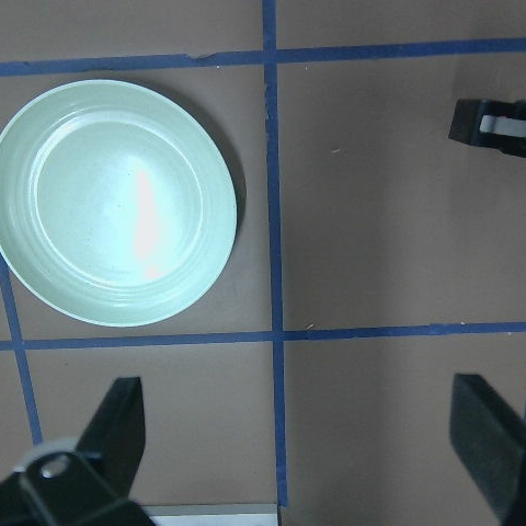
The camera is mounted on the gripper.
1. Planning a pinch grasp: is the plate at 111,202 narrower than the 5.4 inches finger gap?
No
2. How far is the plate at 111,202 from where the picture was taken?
I'd say 17 inches.
